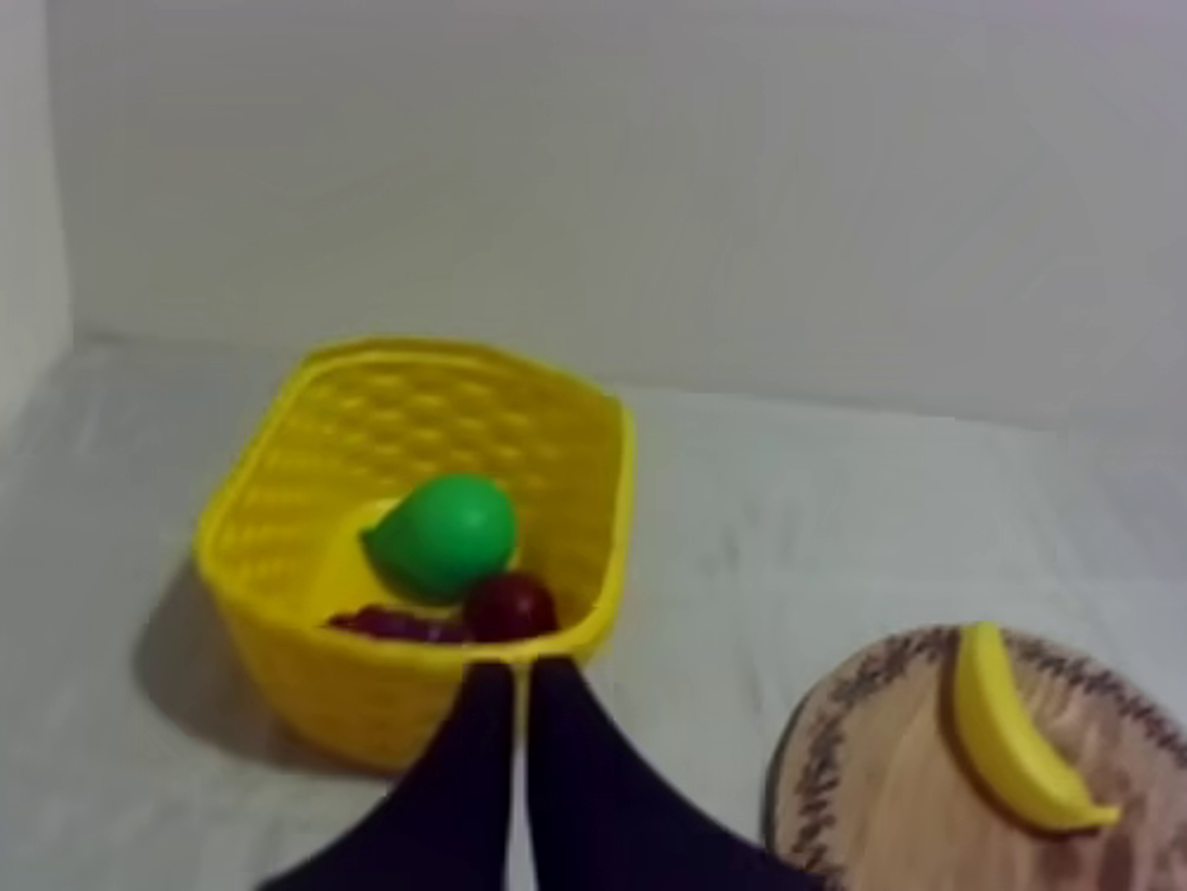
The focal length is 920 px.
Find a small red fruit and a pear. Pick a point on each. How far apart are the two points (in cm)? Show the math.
Small red fruit: pixel (510, 605), depth ~ 45.6 cm
Pear: pixel (446, 534), depth ~ 49.1 cm
Difference in the image plane ~ 4.7 cm
Depth difference = 49.1 - 45.6 = 3.5 cm
Total distance = sqrt(difference in the image plane**2 + depth difference**2) = sqrt(4.7**2 + 3.5**2) = 5.9 cm
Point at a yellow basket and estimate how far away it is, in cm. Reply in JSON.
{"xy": [325, 669], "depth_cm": 35.9}
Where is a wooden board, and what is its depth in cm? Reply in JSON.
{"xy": [873, 792], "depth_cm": 41.5}
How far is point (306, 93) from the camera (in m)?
0.608
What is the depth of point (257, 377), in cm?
69.4
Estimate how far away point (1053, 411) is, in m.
0.715
